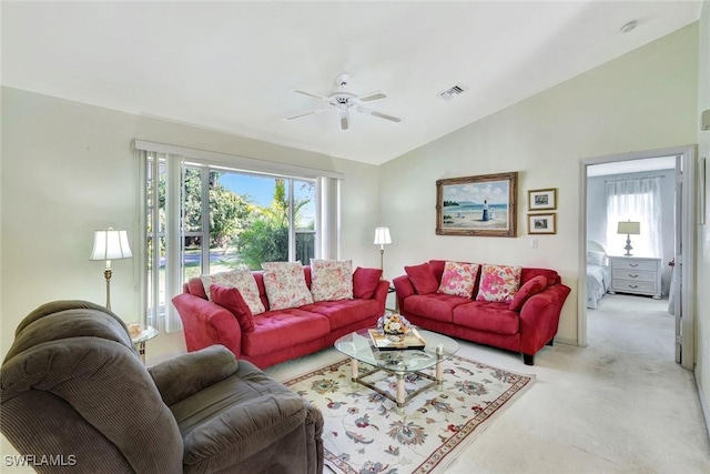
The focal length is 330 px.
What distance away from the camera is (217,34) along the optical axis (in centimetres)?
235

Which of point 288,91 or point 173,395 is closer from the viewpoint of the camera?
point 173,395

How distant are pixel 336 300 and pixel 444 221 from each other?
6.75 ft

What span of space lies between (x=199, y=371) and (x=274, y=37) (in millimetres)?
2322

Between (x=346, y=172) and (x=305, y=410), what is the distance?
4.11 meters

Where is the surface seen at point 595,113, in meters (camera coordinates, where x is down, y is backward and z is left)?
(-1.33, -3.56, -2.60)

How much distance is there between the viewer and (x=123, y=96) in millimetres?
2822

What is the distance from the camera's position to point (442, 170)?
4879 millimetres

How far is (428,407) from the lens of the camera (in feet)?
7.76

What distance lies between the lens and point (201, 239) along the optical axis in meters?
3.66

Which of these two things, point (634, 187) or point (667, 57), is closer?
point (667, 57)

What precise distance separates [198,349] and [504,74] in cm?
397

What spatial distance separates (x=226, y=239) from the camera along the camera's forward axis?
3.93 m

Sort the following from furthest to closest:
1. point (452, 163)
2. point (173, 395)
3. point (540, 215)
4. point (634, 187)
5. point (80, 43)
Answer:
1. point (634, 187)
2. point (452, 163)
3. point (540, 215)
4. point (80, 43)
5. point (173, 395)

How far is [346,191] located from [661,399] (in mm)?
4109

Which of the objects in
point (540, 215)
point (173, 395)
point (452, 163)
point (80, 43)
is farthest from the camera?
point (452, 163)

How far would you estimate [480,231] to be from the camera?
4.46 metres

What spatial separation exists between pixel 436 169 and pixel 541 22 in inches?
93.5

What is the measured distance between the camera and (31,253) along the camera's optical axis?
261 cm

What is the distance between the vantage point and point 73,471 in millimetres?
907

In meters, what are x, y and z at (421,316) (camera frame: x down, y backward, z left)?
(0.97, -4.00, -0.80)

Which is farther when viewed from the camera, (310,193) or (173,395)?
(310,193)

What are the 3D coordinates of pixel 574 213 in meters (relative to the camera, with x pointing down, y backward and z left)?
(-0.26, -3.69, -2.45)
